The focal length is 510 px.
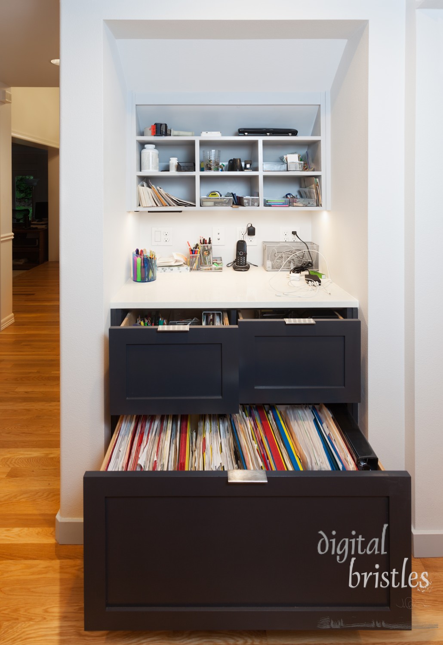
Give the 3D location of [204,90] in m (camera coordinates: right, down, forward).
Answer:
(-0.08, -1.07, 2.36)

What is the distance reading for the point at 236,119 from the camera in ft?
8.25

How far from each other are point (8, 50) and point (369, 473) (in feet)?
12.0

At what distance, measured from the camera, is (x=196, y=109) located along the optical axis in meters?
2.43

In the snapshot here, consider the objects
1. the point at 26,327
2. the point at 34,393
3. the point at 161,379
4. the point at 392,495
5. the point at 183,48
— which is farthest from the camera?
the point at 26,327

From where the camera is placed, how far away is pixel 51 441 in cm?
280

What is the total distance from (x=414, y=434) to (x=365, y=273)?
610 millimetres

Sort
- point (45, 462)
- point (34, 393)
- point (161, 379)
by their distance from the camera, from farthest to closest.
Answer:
point (34, 393)
point (45, 462)
point (161, 379)

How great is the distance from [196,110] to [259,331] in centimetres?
127

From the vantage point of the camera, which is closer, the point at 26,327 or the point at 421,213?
the point at 421,213

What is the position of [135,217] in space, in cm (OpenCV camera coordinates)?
(-44, -54, 263)

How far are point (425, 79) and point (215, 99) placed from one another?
997 millimetres

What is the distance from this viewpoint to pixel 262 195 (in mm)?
2449

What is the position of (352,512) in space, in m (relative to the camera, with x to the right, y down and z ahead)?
(0.35, 0.51, 1.37)

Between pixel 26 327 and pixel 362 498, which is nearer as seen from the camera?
pixel 362 498

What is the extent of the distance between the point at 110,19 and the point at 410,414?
5.78 feet

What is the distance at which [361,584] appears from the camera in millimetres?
1363

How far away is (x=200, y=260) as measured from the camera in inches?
106

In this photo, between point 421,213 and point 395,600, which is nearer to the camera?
point 395,600

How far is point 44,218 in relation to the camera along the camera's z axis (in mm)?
12070

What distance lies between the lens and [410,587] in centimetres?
137

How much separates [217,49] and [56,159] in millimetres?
8638

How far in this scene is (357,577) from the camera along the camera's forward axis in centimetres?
136
